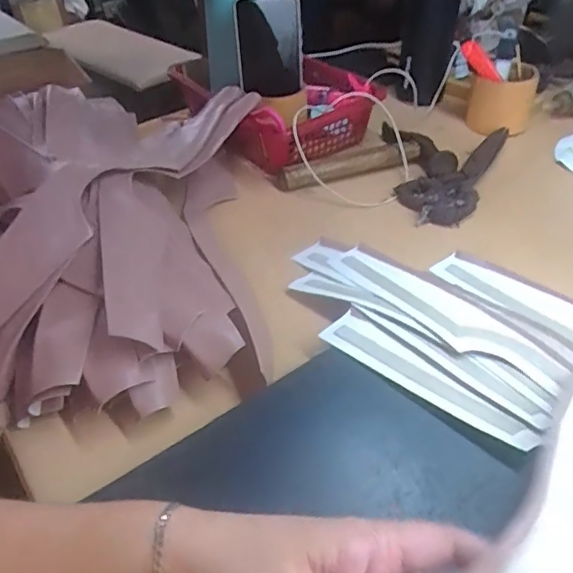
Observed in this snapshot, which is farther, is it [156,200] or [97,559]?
[156,200]

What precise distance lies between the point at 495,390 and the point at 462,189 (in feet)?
0.935

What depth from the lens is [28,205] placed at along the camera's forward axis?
489 millimetres

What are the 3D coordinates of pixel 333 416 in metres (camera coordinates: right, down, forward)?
(0.033, 0.091, 0.376)

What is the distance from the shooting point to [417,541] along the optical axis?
22.9 cm

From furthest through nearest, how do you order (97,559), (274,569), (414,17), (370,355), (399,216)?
(414,17) > (399,216) > (370,355) > (97,559) > (274,569)

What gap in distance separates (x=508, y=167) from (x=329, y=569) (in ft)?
1.789

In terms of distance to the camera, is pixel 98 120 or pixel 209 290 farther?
pixel 98 120

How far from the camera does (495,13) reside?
98.5cm

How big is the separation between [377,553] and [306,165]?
448mm

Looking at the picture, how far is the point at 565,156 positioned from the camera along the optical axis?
671mm

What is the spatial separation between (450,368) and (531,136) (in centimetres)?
44.1

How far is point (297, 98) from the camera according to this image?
0.632 metres

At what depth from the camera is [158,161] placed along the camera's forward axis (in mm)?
558

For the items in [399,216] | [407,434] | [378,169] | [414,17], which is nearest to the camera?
[407,434]

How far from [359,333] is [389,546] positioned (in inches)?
8.67

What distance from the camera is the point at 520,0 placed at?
96.2 cm

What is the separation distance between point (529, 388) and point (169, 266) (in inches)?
11.25

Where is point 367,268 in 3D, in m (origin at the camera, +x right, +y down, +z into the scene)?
(0.075, -0.016, 0.498)

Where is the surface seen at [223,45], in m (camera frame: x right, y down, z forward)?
(-0.085, -0.323, 0.717)

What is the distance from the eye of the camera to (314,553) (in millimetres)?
224

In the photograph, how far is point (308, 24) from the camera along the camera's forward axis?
2114 millimetres
